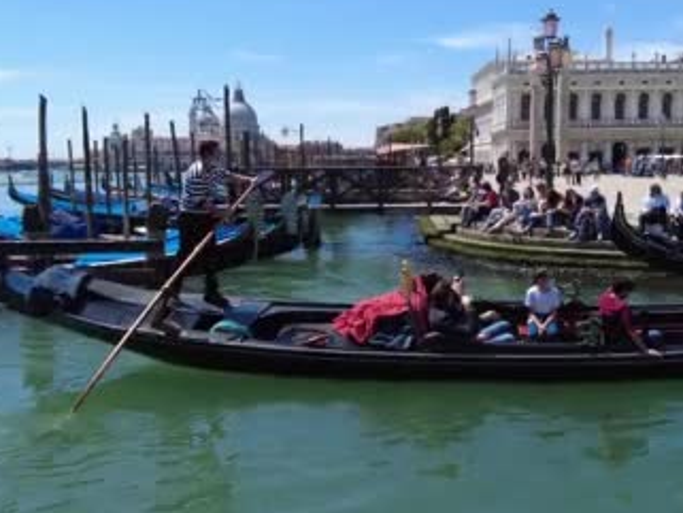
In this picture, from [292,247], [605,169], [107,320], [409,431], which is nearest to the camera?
[409,431]

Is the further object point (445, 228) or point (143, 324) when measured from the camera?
point (445, 228)

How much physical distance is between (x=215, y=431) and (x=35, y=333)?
3.73 m

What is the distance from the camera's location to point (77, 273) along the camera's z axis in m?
7.16

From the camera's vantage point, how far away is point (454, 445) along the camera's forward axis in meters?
5.46

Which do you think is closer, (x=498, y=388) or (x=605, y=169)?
(x=498, y=388)

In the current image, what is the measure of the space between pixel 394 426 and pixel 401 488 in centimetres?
97

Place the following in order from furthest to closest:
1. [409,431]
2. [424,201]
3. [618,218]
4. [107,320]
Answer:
[424,201]
[618,218]
[107,320]
[409,431]

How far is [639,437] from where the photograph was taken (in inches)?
217

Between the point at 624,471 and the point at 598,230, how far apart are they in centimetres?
878

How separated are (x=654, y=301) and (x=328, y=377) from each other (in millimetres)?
5475

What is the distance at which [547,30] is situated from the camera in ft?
49.8

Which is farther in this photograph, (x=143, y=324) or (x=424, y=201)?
(x=424, y=201)

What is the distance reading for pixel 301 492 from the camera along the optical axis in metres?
4.81

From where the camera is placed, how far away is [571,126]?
48899 millimetres

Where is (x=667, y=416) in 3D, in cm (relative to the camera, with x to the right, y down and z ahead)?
(202, 99, 589)

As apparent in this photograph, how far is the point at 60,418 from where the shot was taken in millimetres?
6143

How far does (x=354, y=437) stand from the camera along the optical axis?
18.4 feet

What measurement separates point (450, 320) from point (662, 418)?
4.85 ft

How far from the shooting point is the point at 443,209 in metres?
24.7

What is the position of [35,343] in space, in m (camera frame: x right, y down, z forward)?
(-2.63, 0.75, 8.46)

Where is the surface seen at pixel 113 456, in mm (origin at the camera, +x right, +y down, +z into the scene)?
(-1248, 1099, 5410)

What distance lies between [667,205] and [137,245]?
6830mm
